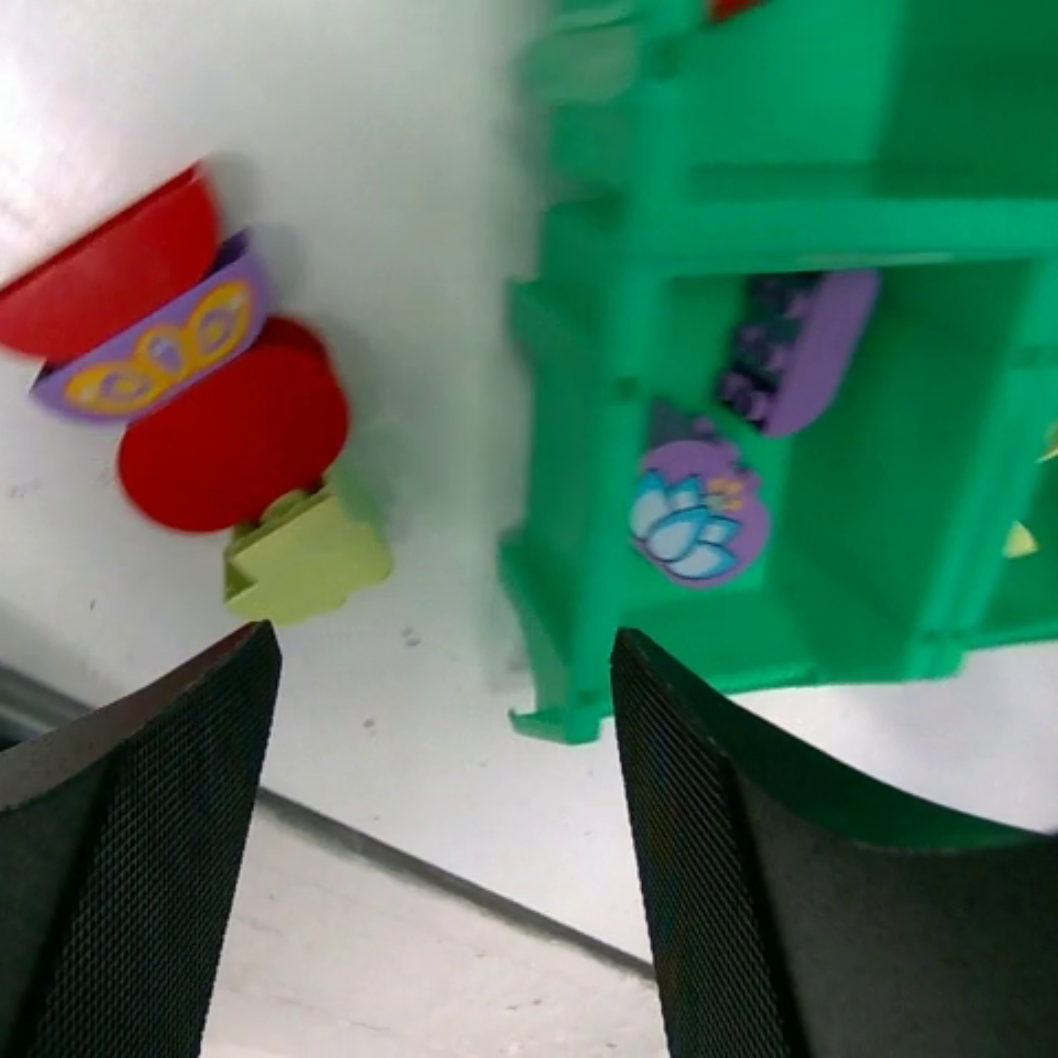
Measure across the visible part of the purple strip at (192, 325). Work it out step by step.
Actual span ≈ 5.8 cm
Opposite edges: (68, 415), (263, 275)
Span in pixels = √((263 − 68)² + (415 − 275)²) = 240 px
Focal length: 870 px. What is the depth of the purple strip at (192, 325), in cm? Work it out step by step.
Depth = focal length × actual span ÷ span in pixels = 870 × 5.8 ÷ 240 = 21.0 cm
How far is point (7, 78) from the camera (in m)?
0.197
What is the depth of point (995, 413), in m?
0.222
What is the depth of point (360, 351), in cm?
25.0
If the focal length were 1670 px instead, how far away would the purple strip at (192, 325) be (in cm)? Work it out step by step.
Depth = focal length × actual span ÷ span in pixels = 1670 × 5.8 ÷ 240 = 40.4 cm
